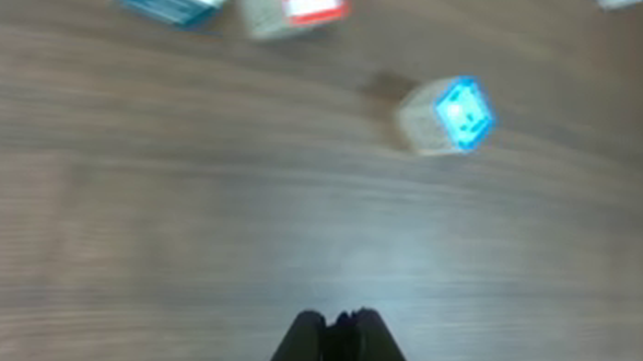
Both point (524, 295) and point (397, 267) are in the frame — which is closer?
point (397, 267)

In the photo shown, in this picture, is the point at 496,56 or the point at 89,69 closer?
the point at 89,69

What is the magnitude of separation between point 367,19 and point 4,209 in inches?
7.37

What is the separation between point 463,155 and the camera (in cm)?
33.9

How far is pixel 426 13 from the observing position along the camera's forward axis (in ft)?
1.078

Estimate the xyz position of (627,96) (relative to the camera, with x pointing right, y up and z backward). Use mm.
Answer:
(240, 66, -455)

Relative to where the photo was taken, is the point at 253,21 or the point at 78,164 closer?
the point at 78,164

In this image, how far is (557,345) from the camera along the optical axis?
1.250ft

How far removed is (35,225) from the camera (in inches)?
8.32

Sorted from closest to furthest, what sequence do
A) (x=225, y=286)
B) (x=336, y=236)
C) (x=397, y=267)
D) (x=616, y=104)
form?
(x=225, y=286) < (x=336, y=236) < (x=397, y=267) < (x=616, y=104)

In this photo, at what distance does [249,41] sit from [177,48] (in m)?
0.034

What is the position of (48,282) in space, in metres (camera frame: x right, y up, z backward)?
(-0.094, -0.035, -0.213)

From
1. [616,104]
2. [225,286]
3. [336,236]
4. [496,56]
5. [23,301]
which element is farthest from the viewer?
[616,104]

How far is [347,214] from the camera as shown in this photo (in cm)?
28.9

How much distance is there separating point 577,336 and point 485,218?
117 mm

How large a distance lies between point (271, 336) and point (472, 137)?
0.444ft

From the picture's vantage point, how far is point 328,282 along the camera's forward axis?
28.1cm

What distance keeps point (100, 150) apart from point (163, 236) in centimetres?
4.1

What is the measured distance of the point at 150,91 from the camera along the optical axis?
236mm

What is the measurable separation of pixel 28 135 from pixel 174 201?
58 millimetres

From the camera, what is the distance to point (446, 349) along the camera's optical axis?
324 mm

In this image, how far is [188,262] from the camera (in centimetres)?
24.3

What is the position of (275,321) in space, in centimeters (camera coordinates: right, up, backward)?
(-2.0, -6.0, -26.4)
